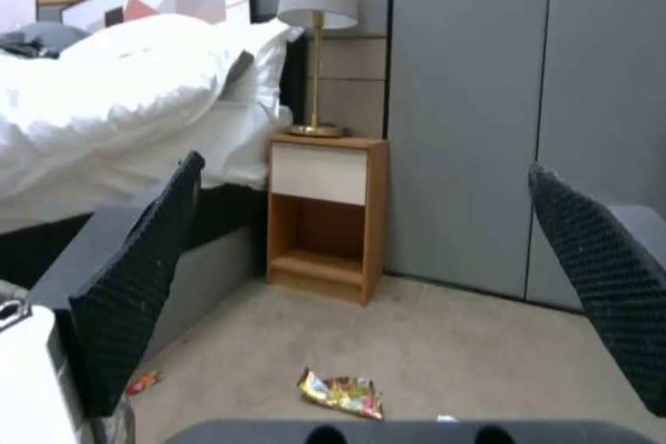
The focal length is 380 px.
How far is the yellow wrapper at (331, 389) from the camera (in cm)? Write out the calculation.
Real span ≈ 19.4 cm
Endpoints: (297, 381), (380, 401)
Span in the image = √((380 − 297)² + (401 − 381)²) = 85 px
Depth = focal length × real span ÷ span in the image = 380 × 19.4 ÷ 85 = 86.7 cm
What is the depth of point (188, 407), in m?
0.836
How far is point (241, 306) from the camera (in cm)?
127.7
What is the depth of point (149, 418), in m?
0.798
